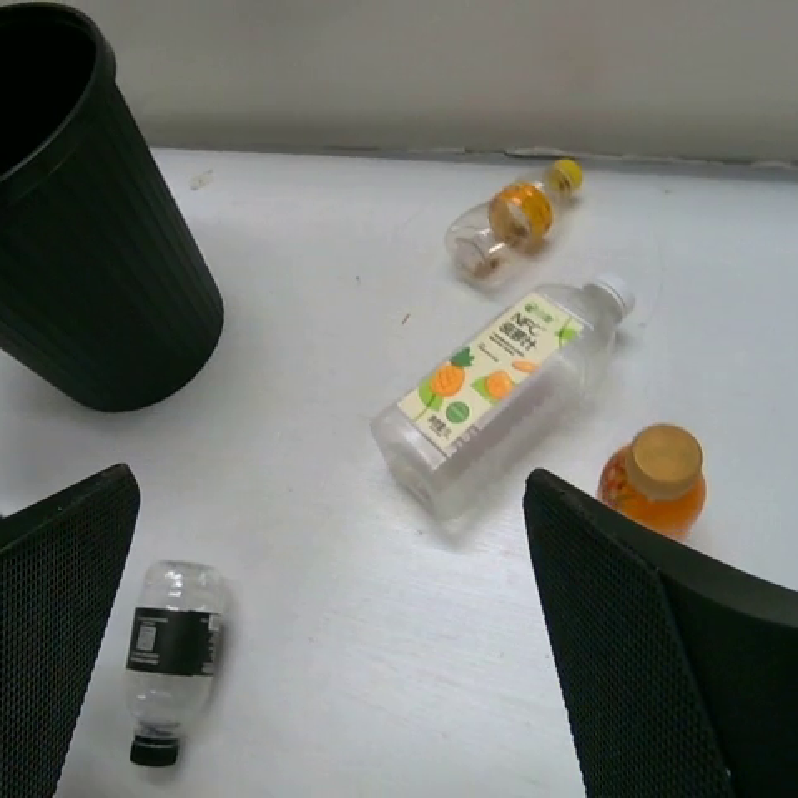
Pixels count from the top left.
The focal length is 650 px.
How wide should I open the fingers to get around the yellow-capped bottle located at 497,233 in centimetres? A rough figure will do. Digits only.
6

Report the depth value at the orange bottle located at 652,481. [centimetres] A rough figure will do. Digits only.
37

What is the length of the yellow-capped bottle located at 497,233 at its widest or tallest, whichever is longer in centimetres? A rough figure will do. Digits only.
14

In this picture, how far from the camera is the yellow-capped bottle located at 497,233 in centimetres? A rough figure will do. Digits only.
60

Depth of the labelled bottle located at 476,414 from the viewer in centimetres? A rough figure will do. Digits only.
45

